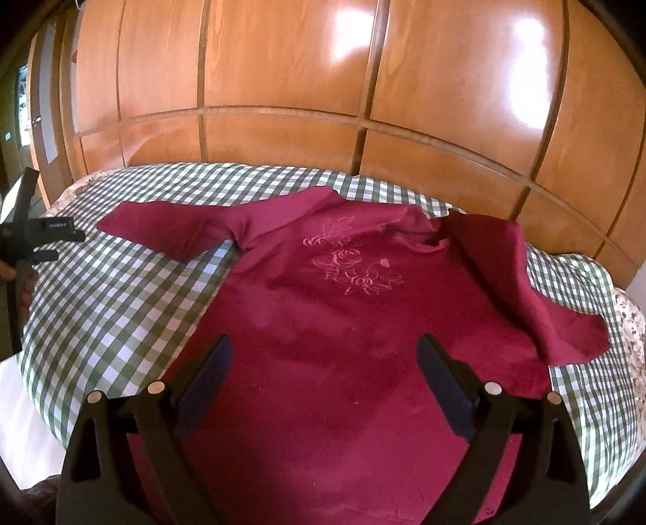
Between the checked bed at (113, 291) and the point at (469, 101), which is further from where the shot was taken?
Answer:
The point at (469, 101)
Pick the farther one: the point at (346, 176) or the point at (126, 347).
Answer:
The point at (346, 176)
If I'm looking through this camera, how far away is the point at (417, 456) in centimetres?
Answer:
14 centimeters
